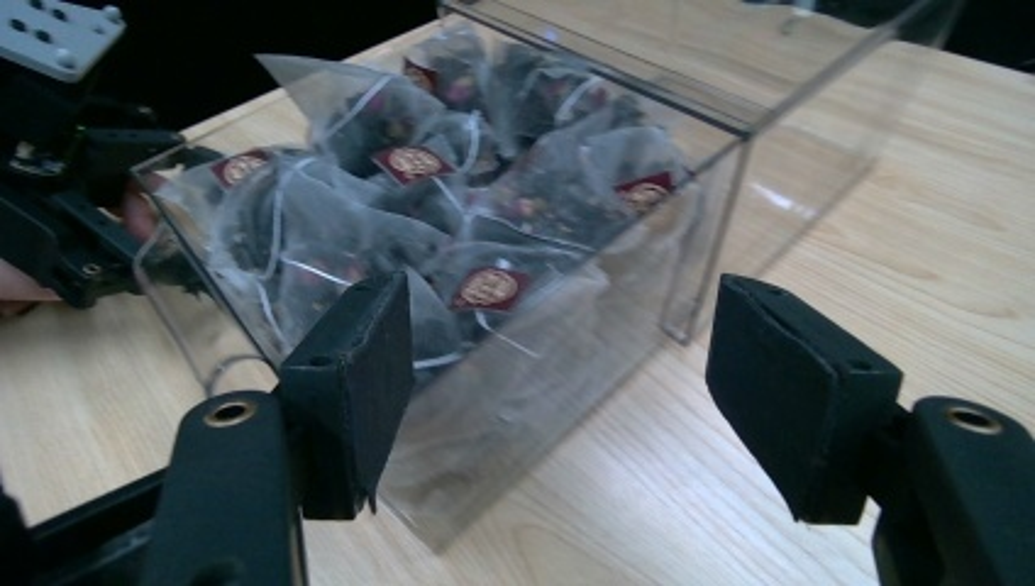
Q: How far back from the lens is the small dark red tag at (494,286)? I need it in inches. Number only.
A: 6.0
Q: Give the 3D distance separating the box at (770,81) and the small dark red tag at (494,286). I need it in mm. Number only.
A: 283
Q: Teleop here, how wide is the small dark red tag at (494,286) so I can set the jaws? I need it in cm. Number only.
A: 1.8
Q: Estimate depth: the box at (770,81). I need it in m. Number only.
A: 0.337
